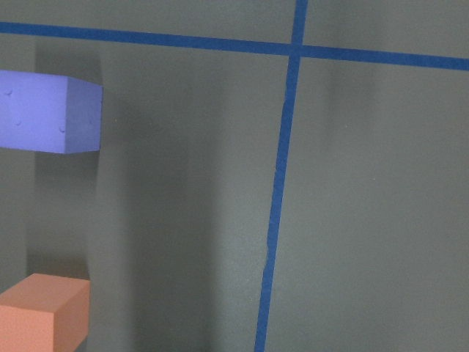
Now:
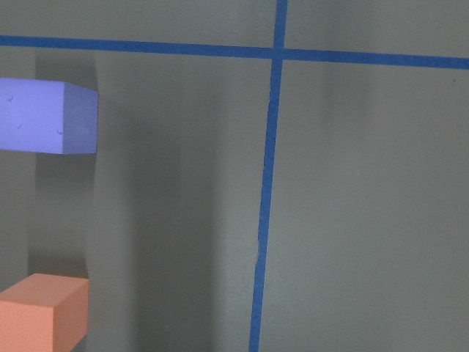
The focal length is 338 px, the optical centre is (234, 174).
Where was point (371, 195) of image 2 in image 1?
[386, 202]
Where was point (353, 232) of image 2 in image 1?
[366, 240]
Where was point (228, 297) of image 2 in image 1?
[234, 302]
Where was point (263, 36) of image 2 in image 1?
[281, 30]
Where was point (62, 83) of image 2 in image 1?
[65, 78]
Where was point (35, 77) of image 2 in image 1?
[35, 69]
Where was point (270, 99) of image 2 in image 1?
[285, 98]
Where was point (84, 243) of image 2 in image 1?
[86, 243]
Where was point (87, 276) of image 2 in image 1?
[88, 276]
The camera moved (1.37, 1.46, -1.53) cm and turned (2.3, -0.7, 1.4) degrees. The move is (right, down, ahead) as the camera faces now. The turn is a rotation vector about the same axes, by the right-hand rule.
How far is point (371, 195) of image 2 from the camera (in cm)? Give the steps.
Match in image 1: (386, 202)
Lens distortion: small
Without the rotation = (386, 202) rotated by (-2.3, 0.7, -1.4) degrees = (392, 212)
Shift in x = 392 - 371 = 21 px
Pixels from centre = 392 - 234 = 158 px
Depth = (focal length × move right - pixels from centre × move ahead) / shift = (338 × 1.37 - 158 × (-1.53)) / 21 = (463.06 - (-241.74)) / 21 = 704.8 / 21 = 33.6 cm
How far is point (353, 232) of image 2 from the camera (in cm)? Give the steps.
Match in image 1: (366, 240)
Lens distortion: small
Without the rotation = (366, 240) rotated by (-2.3, 0.7, -1.4) degrees = (374, 251)
Shift in x = 374 - 353 = 21 px
Pixels from centre = 374 - 234 = 140 px
Depth = (focal length × move right - pixels from centre × move ahead) / shift = (338 × 1.37 - 140 × (-1.53)) / 21 = (463.06 - (-214.2)) / 21 = 677.26 / 21 = 32.3 cm
